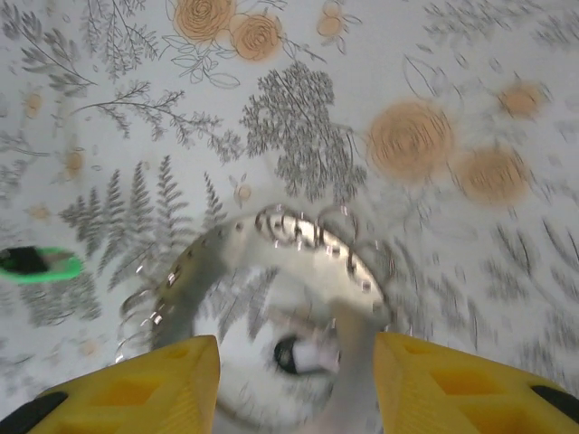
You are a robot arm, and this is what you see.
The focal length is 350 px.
Input: What's the distance to the green key at <37, 262> from the camera position?
[A] 4.0 in [B] 12.8 in [C] 2.2 in [D] 7.2 in
Output: D
Input: Which is nearer in depth, the spot at <118, 101> or the spot at <359, 187>?
[A] the spot at <359, 187> [B] the spot at <118, 101>
Output: A
Input: need distance the green key at <37, 262> to the black-headed key at <303, 354>
[A] 5.8 in [B] 12.4 in [C] 26.7 in [D] 57.3 in
Output: A
